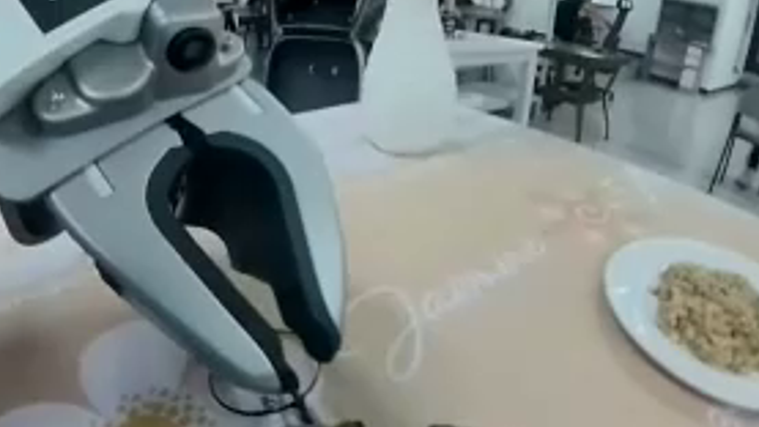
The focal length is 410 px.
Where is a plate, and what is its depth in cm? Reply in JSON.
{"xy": [634, 269], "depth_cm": 25.7}
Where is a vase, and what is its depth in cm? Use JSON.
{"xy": [409, 80], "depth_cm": 40.4}
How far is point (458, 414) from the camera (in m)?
0.18
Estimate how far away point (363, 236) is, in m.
0.30
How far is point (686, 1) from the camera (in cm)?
417.5
